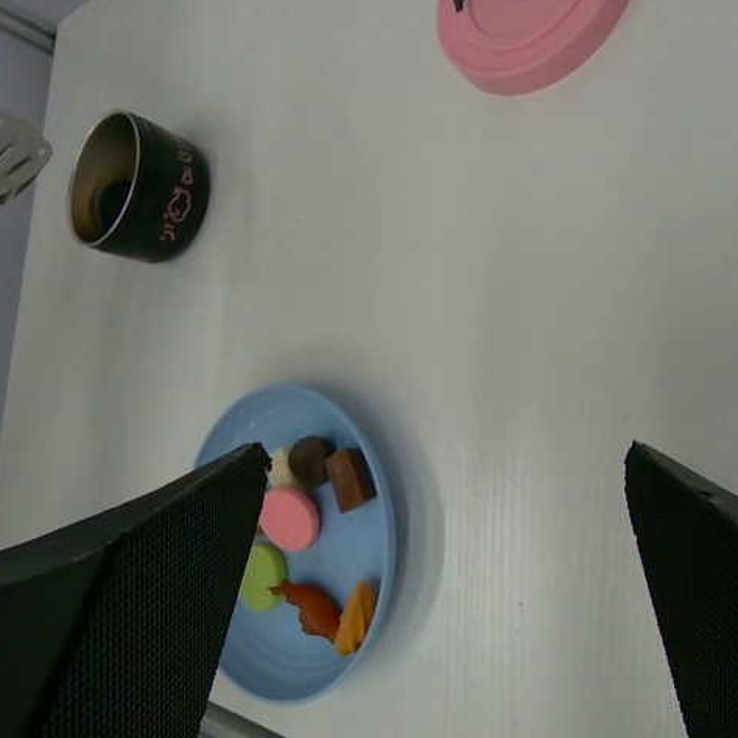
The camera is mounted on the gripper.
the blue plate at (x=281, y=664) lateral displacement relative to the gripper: Left by 10.9 centimeters
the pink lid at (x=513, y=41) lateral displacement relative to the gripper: Right by 3.7 centimeters
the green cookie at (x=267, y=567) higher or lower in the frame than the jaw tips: Lower
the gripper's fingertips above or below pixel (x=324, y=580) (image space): Above
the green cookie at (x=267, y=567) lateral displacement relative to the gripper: Left by 12.2 centimeters
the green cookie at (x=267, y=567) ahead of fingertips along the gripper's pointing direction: 7.9 centimeters
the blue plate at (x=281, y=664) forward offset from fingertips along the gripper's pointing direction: 2.6 centimeters
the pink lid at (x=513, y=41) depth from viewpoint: 34.4 centimeters
